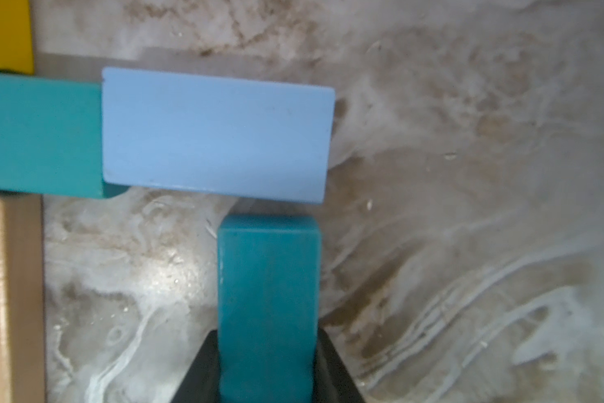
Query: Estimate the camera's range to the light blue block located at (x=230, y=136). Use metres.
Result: ~0.072m
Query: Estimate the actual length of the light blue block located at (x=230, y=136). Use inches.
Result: ~2.3in
